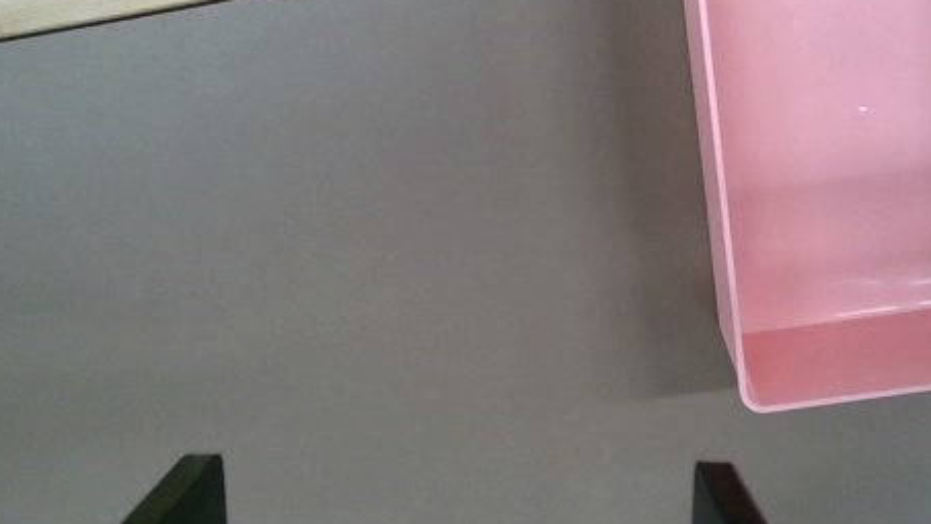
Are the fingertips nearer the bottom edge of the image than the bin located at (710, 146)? Yes.
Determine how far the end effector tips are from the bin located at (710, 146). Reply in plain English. About 362 millimeters straight-line.
